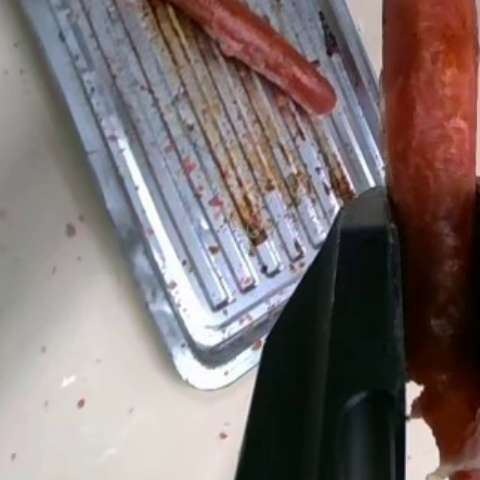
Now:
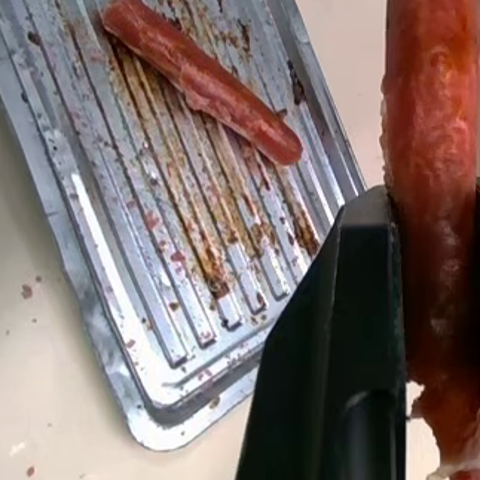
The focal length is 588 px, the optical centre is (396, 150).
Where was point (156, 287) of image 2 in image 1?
[196, 231]
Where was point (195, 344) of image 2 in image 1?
[235, 288]
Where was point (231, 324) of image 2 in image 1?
[270, 271]
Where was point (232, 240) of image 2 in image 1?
[269, 187]
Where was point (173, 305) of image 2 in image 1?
[212, 249]
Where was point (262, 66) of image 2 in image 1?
[293, 16]
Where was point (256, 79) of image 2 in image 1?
[288, 29]
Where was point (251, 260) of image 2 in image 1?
[288, 209]
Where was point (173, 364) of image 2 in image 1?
[214, 307]
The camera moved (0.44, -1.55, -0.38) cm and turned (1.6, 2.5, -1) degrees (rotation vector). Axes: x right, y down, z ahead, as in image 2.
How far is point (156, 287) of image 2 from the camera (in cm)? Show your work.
In image 1: (196, 231)
Lens distortion: small
With the camera's turn undone = (196, 231) rotated by (-1.6, -2.5, 1) degrees = (164, 245)
Shift in y = 245 - 287 = -42 px
Pixels from centre = 245 - 150 = 95 px
Depth = (focal length * move down - pixels from centre * move ahead) / shift = (588 * (-1.55) - 95 * (-0.38)) / (-42) = (-911.4 - (-36.1)) / (-42) = -875.3 / (-42) = 20.8 cm
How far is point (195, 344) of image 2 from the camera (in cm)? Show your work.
In image 1: (235, 288)
Lens distortion: small
With the camera's turn undone = (235, 288) rotated by (-1.6, -2.5, 1) degrees = (203, 304)
Shift in y = 304 - 344 = -40 px
Pixels from centre = 304 - 150 = 154 px
Depth = (focal length * move down - pixels from centre * move ahead) / shift = (588 * (-1.55) - 154 * (-0.38)) / (-40) = (-911.4 - (-58.52)) / (-40) = -852.88 / (-40) = 21.3 cm
